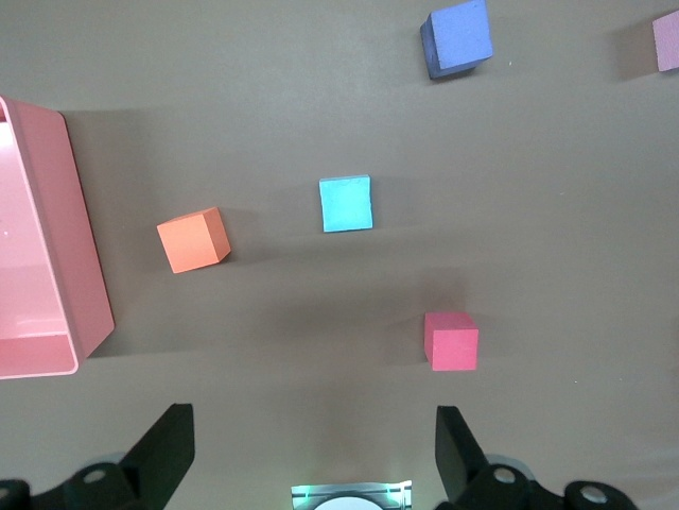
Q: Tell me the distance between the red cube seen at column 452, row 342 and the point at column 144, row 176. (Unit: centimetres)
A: approximately 45.4 centimetres
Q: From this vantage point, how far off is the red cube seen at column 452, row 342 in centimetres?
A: approximately 53.2 centimetres
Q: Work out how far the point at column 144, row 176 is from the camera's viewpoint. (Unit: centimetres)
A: approximately 53.2 centimetres
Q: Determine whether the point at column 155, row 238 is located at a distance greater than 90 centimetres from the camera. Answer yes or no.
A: no
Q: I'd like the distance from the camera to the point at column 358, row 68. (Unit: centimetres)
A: approximately 50.0 centimetres
